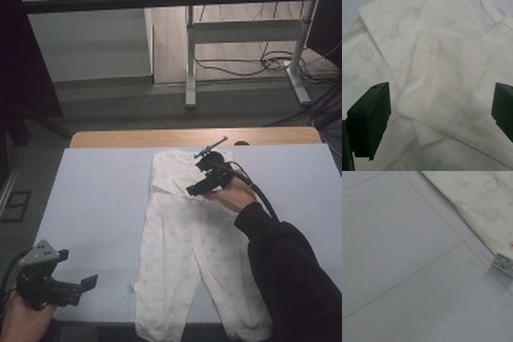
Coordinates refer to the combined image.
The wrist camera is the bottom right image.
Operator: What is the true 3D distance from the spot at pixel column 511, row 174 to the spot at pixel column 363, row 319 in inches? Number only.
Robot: 7.7
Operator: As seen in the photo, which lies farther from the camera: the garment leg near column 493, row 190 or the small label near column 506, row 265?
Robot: garment leg
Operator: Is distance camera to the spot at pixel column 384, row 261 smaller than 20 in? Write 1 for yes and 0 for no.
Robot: 1
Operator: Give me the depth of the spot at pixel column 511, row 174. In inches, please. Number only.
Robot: 10.4
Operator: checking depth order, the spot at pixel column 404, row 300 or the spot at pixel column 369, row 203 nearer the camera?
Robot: spot at pixel column 404, row 300
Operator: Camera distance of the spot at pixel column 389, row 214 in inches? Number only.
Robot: 8.4
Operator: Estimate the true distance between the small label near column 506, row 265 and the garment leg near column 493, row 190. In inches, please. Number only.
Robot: 3.3
